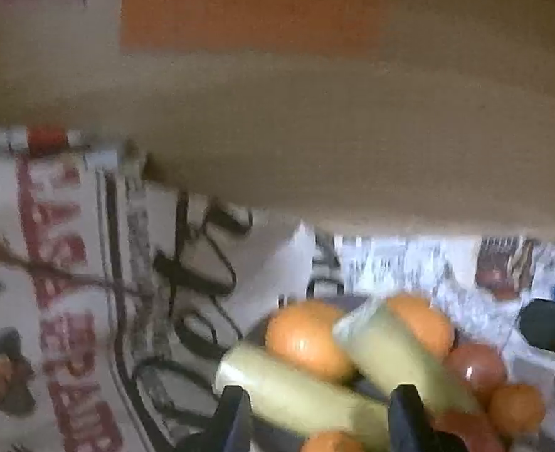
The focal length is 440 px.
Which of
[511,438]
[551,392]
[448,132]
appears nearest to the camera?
[511,438]

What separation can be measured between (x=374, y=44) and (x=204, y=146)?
16.3cm

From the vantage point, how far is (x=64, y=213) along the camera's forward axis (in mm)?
229

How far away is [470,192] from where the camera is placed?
1.385ft

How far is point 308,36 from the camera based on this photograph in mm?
327

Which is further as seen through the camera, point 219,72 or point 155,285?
point 219,72

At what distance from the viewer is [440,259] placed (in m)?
0.434

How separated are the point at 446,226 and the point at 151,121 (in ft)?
1.003

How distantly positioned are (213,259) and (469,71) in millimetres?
283

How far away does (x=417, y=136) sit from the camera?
1.262 ft

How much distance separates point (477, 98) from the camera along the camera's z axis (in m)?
0.375

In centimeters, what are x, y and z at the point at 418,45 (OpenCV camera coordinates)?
(11.6, -15.9, 34.4)

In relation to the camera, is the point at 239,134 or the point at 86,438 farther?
the point at 239,134

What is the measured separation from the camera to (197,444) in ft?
0.293

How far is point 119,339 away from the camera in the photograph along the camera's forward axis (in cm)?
27.1

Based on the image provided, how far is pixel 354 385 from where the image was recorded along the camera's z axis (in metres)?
0.285

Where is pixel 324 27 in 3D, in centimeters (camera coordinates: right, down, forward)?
(3.4, -16.0, 32.6)

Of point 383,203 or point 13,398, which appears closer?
point 13,398

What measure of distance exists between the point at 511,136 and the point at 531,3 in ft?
0.467

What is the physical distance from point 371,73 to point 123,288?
0.257 meters

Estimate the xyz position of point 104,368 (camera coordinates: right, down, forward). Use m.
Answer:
(-0.120, 0.093, 0.271)

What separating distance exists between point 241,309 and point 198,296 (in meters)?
0.041

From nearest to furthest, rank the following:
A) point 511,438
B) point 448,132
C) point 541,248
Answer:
point 511,438 → point 448,132 → point 541,248
